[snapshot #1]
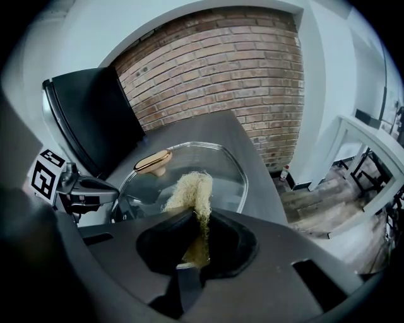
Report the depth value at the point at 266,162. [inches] 31.9 in
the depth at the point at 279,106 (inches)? 19.6 in
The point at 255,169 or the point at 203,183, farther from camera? the point at 255,169
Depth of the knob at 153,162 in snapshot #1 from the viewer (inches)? 5.8 in
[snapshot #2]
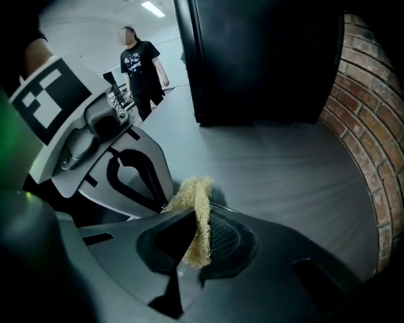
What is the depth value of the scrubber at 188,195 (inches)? 4.7 in
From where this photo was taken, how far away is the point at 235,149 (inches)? 7.6 in
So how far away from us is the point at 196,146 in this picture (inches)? 8.5 in
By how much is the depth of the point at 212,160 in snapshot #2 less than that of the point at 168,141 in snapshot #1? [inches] 8.7 in
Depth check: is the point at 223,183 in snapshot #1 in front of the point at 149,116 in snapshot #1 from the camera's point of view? yes
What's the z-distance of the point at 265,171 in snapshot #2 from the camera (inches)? 6.1 in
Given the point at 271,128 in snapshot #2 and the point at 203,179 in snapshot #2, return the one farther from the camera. the point at 271,128 in snapshot #2
